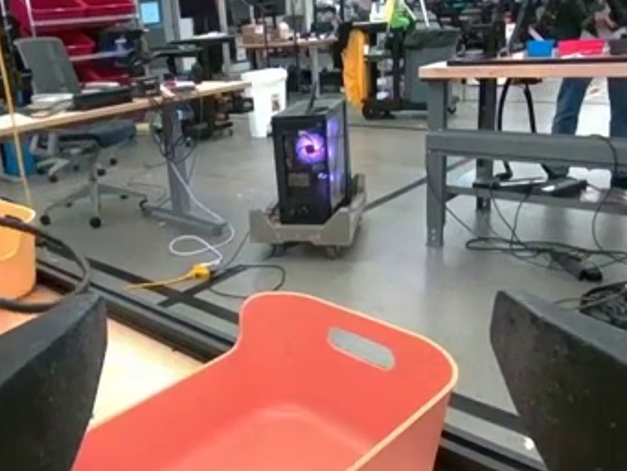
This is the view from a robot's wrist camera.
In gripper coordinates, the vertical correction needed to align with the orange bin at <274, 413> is 196 mm down.
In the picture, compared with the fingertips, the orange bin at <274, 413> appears lower.
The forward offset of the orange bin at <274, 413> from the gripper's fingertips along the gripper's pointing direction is 214 mm.
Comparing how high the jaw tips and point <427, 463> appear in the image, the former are higher.
